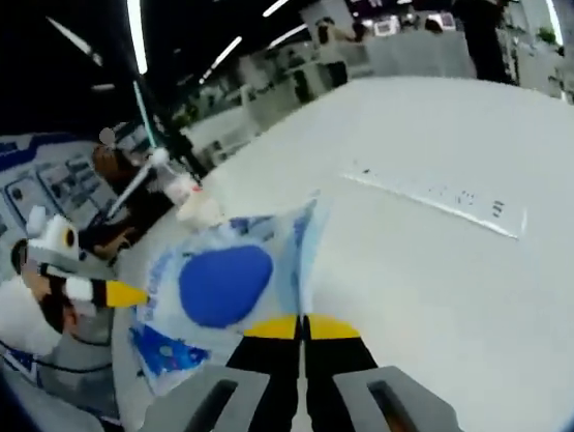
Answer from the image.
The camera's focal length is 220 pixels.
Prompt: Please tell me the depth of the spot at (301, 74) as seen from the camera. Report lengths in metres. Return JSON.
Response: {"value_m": 3.611}

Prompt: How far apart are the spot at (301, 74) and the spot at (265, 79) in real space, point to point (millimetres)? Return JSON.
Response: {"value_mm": 817}

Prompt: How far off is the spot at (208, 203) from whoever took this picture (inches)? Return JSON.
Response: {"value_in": 12.0}

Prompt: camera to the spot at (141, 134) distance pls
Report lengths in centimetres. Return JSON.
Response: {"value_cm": 339.6}

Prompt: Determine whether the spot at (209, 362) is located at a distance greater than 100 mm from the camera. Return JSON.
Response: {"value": true}

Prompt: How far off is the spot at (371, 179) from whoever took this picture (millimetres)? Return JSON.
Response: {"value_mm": 294}

